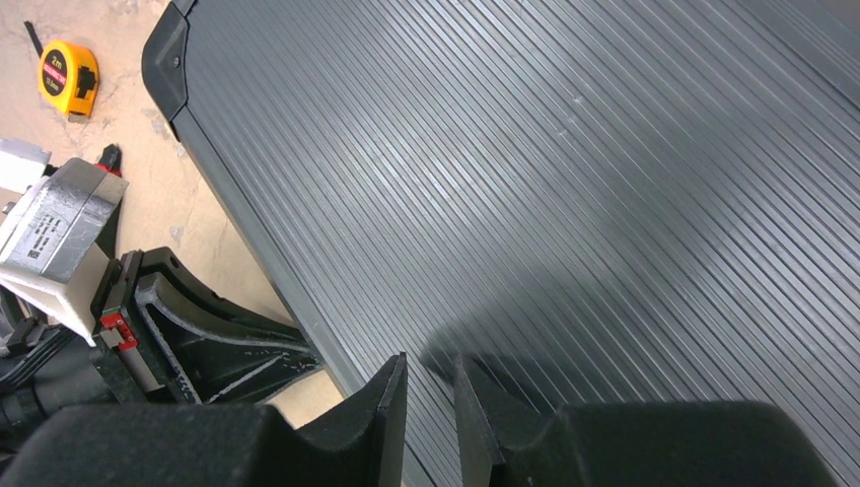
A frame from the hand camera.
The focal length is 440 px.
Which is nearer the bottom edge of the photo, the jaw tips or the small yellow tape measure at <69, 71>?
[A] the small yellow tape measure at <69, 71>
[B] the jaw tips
[B]
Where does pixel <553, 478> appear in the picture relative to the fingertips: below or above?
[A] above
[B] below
[B]
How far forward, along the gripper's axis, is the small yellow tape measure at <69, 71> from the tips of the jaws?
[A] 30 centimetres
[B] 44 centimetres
[A]
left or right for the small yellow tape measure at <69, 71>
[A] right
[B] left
[B]
